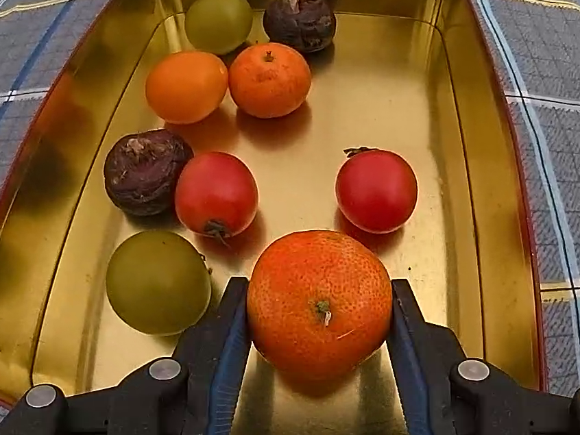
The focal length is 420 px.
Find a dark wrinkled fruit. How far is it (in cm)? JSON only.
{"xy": [141, 171], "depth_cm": 15.7}
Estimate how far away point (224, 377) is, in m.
0.081
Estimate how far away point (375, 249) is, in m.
0.166
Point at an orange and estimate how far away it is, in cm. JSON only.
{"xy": [320, 292], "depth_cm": 9.9}
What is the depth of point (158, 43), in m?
0.229
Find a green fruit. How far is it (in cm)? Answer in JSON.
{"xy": [156, 277], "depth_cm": 12.6}
